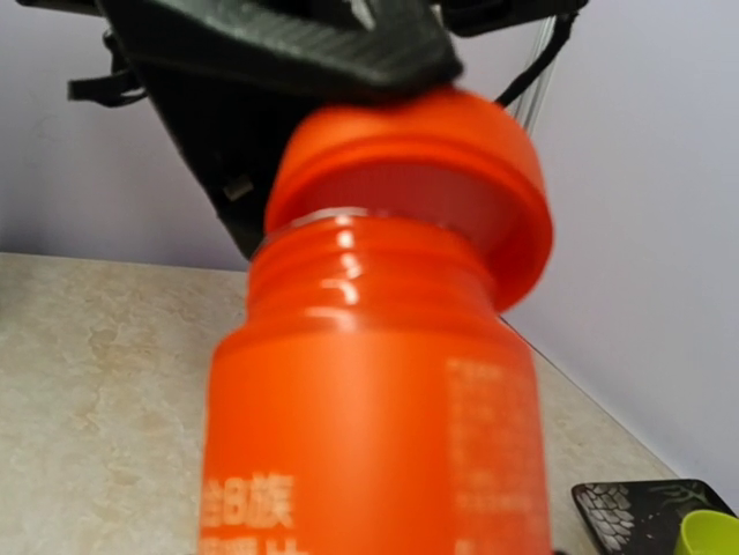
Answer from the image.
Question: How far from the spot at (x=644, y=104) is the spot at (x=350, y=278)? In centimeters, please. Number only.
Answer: 78.0

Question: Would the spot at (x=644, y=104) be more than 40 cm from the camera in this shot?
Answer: Yes.

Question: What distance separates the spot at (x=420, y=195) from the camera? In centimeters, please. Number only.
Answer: 8.8

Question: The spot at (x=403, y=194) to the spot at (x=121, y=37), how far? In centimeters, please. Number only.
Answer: 7.7

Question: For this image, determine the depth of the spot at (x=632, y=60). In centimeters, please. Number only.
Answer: 74.0

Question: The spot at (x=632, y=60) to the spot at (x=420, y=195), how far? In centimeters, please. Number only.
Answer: 79.8

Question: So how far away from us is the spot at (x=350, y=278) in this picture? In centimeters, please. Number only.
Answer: 7.6

